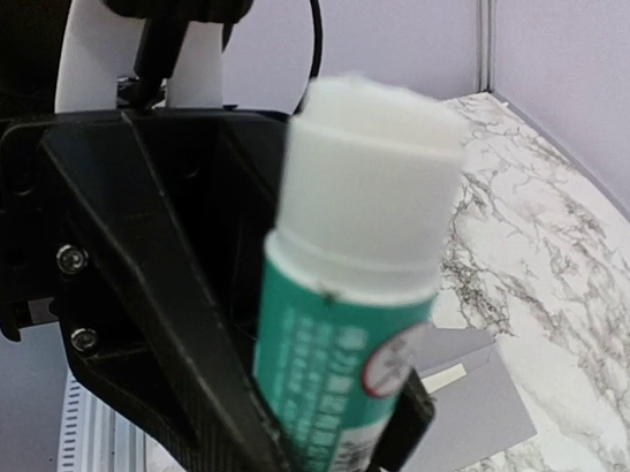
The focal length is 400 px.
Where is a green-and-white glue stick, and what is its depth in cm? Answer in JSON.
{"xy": [374, 153], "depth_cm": 3.2}
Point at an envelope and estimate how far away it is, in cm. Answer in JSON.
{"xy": [483, 418], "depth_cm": 32.8}
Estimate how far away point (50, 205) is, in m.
0.07
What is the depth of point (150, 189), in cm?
6.5
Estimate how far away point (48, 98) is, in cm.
12.8
